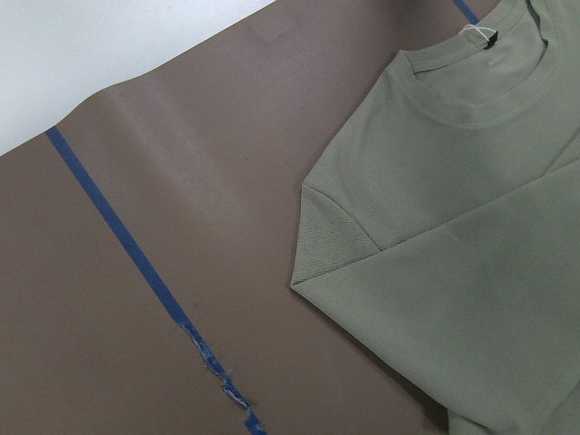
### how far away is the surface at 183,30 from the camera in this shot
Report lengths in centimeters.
That's 50.7 centimeters.

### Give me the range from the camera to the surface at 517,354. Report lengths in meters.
The depth is 0.351 meters.

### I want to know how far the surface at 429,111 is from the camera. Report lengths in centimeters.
That's 39.9 centimeters.

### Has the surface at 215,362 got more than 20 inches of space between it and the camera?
No.

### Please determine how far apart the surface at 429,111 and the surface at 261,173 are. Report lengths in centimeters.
roughly 17.1 centimeters

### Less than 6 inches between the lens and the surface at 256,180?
No.

